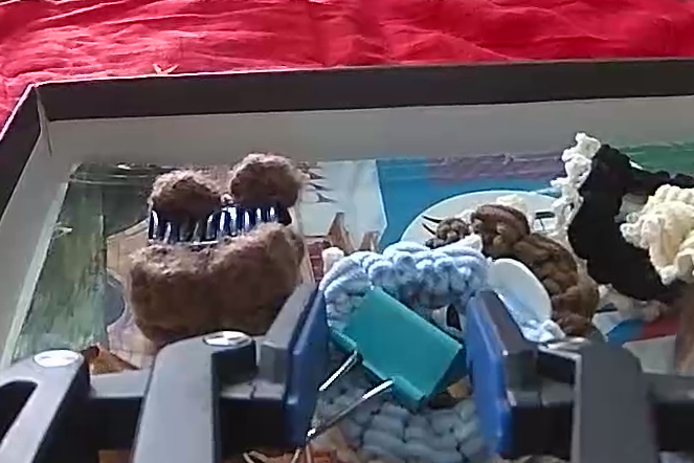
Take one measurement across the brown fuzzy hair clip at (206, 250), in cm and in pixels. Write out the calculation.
Physical size: about 4.2 cm
Opposite edges: (129, 260), (301, 238)
Size in pixels = sqrt((301 - 129)^2 + (260 - 238)^2) = 173 px
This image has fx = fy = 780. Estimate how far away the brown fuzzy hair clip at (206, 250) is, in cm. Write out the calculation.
Depth = focal length * physical size / size in pixels = 780 * 4.2 / 173 = 18.9 cm
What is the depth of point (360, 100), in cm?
26.5
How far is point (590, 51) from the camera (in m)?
0.374
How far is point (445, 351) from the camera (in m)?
0.154
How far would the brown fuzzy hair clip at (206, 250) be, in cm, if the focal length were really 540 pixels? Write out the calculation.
Depth = focal length * physical size / size in pixels = 540 * 4.2 / 173 = 13.1 cm
